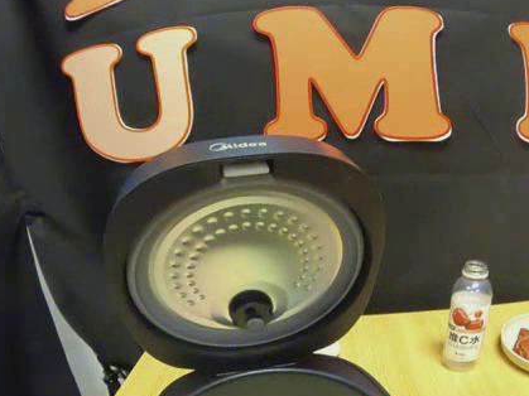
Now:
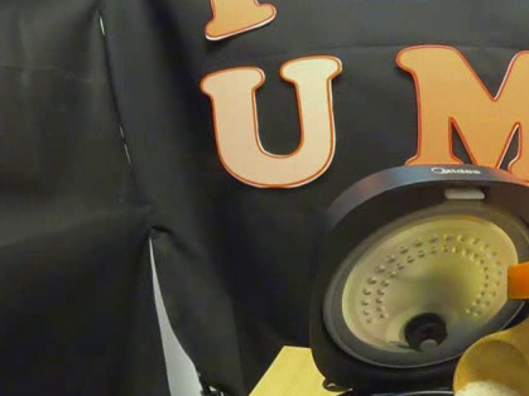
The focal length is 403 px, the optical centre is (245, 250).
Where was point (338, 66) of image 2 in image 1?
[194, 35]
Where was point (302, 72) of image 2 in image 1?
[157, 44]
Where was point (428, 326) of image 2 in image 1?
[250, 304]
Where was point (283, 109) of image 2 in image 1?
[141, 82]
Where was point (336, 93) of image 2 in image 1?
[192, 63]
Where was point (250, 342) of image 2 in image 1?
hidden
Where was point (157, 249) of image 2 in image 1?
[34, 234]
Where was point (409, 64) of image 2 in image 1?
[266, 28]
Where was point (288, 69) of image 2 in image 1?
[144, 43]
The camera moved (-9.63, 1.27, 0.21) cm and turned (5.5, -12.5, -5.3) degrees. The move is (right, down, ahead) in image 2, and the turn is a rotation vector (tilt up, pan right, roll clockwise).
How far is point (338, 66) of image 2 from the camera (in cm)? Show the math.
Same point in image 1: (194, 35)
Lens distortion: too large to triangulate
Depth by eye ≈ 73.5 cm
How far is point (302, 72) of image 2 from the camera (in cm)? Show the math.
Same point in image 1: (157, 44)
Lens distortion: too large to triangulate
Depth by eye ≈ 77.2 cm
